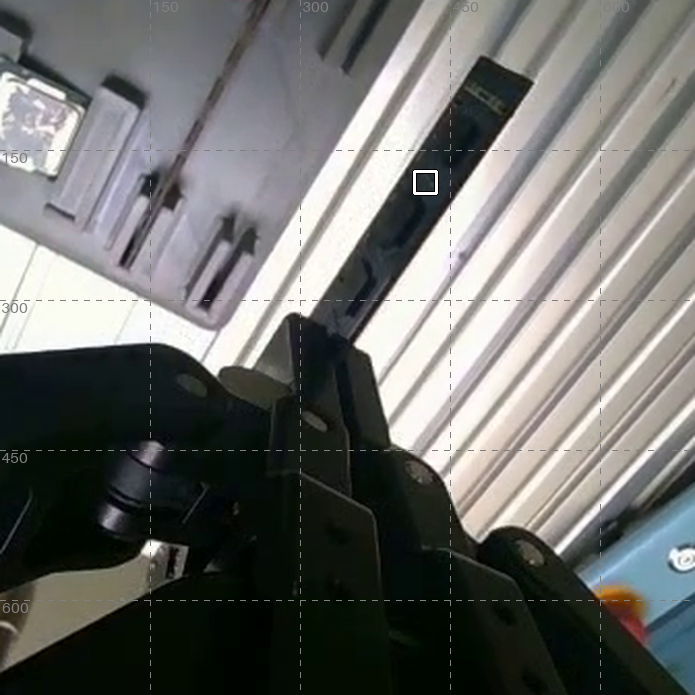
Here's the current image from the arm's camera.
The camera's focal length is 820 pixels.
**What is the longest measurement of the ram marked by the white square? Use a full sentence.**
Physically, the ram marked by the white square is about 5.4 cm in length.

